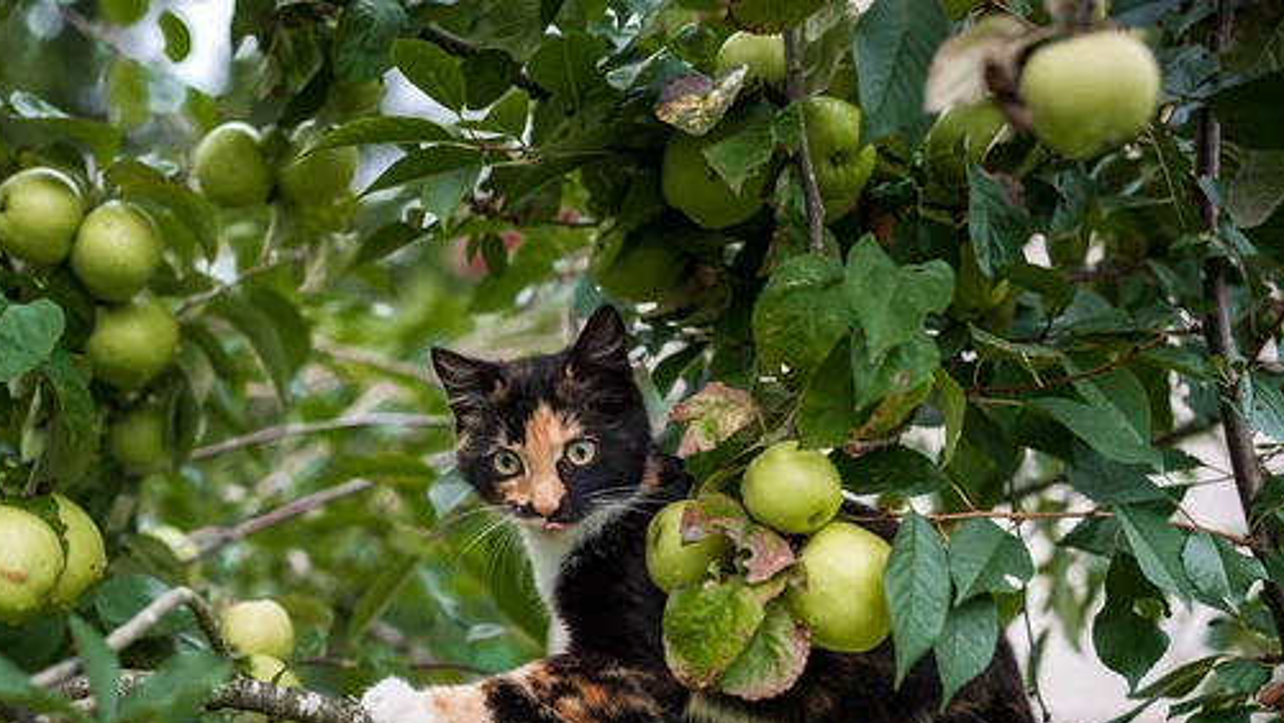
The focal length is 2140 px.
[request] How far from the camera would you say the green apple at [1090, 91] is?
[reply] Approx. 31.6 inches.
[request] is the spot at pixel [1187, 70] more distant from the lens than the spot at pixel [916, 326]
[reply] Yes.
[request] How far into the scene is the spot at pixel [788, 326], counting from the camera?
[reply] Approx. 39.0 inches.
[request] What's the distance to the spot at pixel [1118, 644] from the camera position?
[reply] Approx. 43.2 inches.
